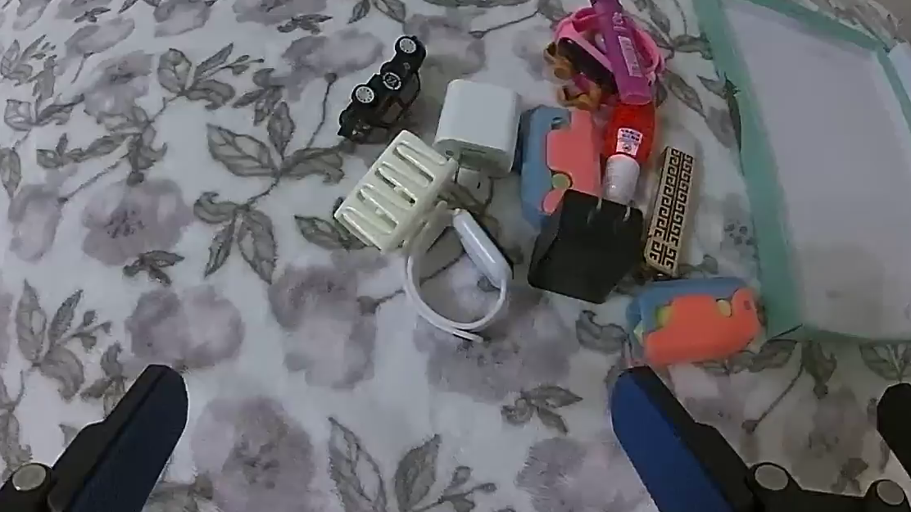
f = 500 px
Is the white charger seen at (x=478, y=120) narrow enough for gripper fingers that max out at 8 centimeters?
yes
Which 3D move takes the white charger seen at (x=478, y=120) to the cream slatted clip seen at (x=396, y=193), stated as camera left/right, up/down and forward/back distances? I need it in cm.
left by 4.3; down by 4.1; back by 3.8
